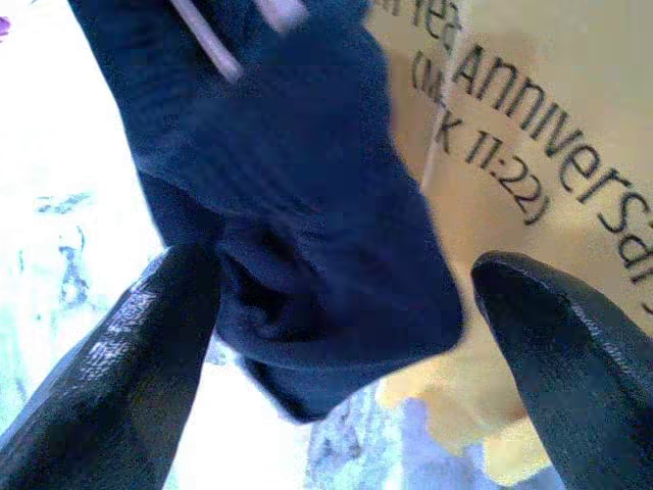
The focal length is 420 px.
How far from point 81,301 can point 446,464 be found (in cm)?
80.8

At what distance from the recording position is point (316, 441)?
698 millimetres

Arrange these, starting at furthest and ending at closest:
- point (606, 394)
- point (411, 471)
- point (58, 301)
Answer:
point (58, 301)
point (411, 471)
point (606, 394)

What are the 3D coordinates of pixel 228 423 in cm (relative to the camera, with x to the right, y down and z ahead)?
(-18.1, 32.0, 72.5)

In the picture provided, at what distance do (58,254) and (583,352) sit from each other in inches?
44.66

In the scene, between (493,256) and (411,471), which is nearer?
(493,256)

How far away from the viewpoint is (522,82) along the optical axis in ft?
0.559

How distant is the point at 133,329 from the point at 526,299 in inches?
2.89

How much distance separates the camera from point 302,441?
0.699m

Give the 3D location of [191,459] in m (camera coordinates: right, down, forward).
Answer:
(-0.236, 0.371, 0.695)

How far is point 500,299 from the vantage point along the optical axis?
0.307 feet

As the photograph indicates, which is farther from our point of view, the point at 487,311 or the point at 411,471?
the point at 411,471

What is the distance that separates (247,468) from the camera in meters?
0.682

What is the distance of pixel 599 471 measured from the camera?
0.063m

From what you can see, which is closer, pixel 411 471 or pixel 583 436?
pixel 583 436

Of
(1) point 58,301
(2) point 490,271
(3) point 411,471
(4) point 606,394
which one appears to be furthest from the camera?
(1) point 58,301

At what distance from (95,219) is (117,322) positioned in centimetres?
110.4

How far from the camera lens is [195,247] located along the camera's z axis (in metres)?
0.093

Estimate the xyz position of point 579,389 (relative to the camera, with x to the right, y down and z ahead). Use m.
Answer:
(0.041, 0.024, 0.067)

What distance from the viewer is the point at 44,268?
0.951 metres

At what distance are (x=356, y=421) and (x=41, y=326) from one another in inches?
27.42

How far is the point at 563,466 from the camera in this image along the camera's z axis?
0.226 feet

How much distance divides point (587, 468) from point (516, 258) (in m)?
0.043
